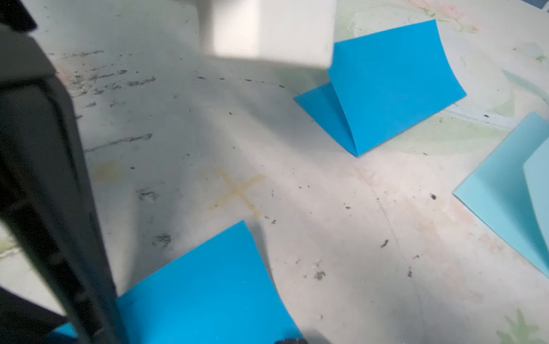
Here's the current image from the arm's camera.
Q: Need depth of the paper at (x=196, y=322) from the camera. Answer in millimetres. Return JSON.
A: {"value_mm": 98}
Q: Depth ordering question: the surface at (x=514, y=236) in front of the surface at (x=382, y=321) relative to the camera? Return JSON.
A: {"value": false}
Q: How much distance separates the camera from the surface at (x=494, y=19)? Answer in millimetres. Return JSON.
A: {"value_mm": 292}
Q: Report the point-to-point distance between the paper at (x=196, y=322) and the surface at (x=448, y=55). Answer in millimetres. Return JSON.
A: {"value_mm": 272}
